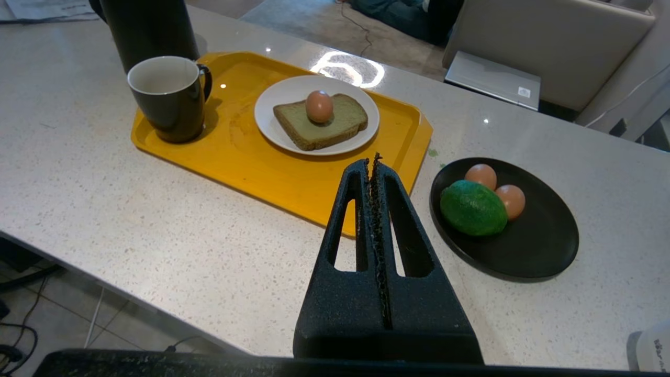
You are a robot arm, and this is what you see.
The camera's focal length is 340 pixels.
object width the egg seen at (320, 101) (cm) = 4.2
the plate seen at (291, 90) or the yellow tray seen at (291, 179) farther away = plate
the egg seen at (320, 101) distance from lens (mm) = 510
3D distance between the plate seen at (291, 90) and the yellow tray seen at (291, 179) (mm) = 191
